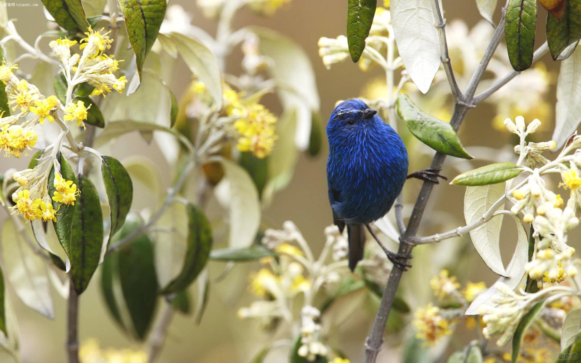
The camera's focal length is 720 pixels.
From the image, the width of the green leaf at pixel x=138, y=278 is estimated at 3.0 centimeters.
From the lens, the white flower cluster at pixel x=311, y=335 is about 52.0 centimeters away.
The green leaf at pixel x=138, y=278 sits 60.0 centimeters from the camera.
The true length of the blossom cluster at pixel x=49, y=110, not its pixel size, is 11.5 centimeters.
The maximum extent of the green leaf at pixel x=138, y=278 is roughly 10.3 centimeters.
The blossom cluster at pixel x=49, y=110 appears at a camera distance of 41.6 centimeters.
